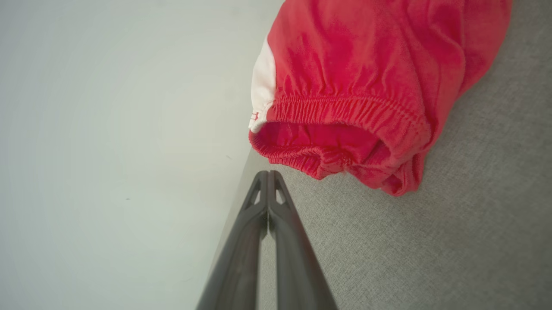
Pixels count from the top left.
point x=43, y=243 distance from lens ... 21 in.
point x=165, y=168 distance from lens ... 22 in.
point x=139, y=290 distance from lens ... 28 in.
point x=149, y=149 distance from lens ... 20 in.
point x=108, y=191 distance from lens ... 21 in.
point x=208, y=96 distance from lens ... 20 in.
